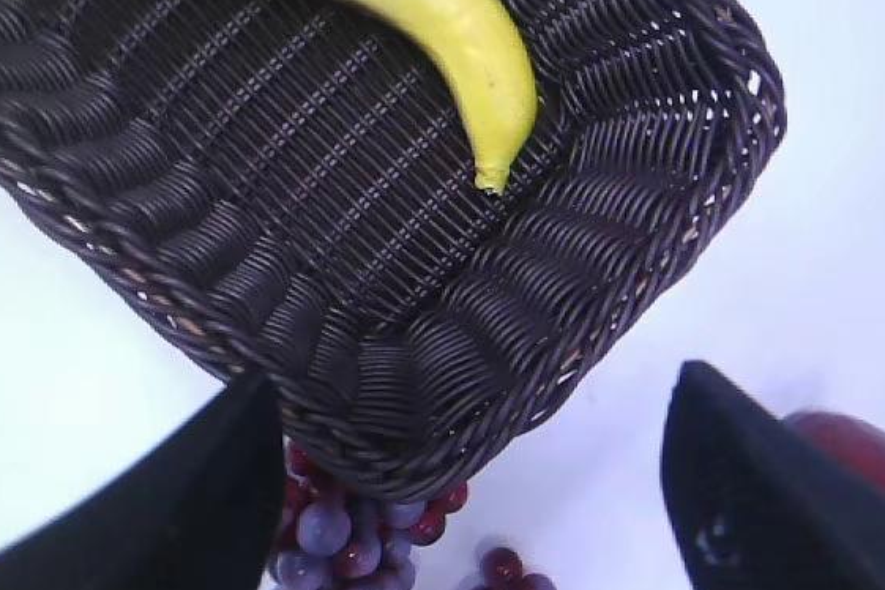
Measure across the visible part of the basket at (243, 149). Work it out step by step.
Physical size ~ 20.5 cm
Edges: (24, 209), (734, 209)
Apparent size = 734 - 24 = 710 px
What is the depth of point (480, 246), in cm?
32.0
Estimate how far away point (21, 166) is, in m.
0.209
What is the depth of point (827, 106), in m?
0.346
